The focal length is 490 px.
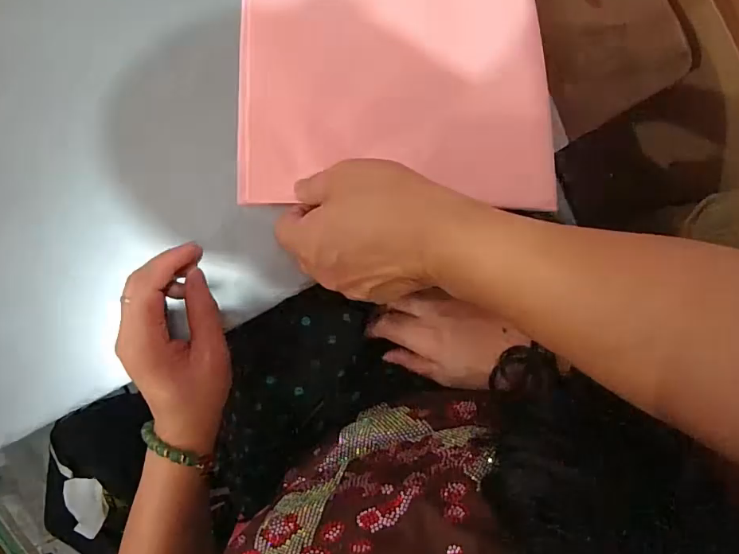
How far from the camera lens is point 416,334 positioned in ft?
1.192

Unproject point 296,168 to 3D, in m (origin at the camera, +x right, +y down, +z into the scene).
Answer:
(-0.051, -0.077, 0.339)

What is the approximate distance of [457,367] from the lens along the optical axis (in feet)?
1.161

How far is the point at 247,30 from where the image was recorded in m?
0.330

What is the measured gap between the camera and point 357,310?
0.410 meters

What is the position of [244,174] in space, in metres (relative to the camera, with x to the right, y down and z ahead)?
(-0.088, -0.073, 0.339)

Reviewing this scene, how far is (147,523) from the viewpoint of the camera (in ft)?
1.019

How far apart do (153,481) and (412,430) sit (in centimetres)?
19.0

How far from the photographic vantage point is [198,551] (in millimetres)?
313

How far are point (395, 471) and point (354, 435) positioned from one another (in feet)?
0.215

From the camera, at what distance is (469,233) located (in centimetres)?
23.7

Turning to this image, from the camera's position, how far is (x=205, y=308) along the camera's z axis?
29.9 centimetres

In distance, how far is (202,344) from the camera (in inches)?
11.51

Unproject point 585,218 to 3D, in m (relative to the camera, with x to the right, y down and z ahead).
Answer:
(0.411, -0.107, 0.863)

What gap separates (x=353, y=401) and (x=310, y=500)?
13.1 centimetres
